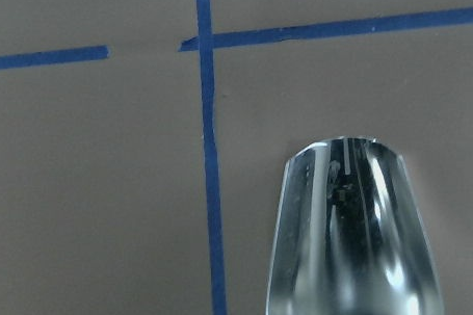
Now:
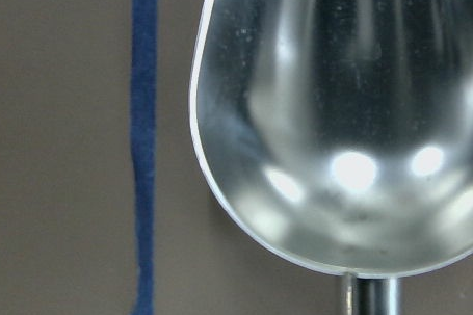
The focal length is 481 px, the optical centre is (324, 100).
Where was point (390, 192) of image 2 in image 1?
out of view
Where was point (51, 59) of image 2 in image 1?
[168, 280]
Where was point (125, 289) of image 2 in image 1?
out of view
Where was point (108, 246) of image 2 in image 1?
out of view
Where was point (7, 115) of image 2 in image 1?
[146, 313]
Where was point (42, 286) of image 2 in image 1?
out of view
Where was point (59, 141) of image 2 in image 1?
out of view
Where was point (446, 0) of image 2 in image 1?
[378, 244]
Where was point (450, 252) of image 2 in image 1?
out of view
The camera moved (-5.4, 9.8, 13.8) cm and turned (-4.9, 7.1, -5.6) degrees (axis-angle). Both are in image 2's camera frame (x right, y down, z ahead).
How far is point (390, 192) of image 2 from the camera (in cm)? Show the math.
Match in image 1: out of view, so can't triangulate
Depth: about 15.5 cm
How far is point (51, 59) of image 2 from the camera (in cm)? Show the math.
Match in image 1: (168, 280)
Lens distortion: small
Corrected for the turn = (168, 280) rotated by (4.9, -7.1, 5.6) degrees = (89, 223)
Shift in y = 223 - 59 = 164 px
Pixels from centre = 223 - 100 = 123 px
Depth = (focal length * move down - pixels from centre * move ahead) / shift = (481 * 9.8 - 123 * 13.8) / 164 = (4713.8 - 1697.4) / 164 = 3016.4 / 164 = 18.4 cm
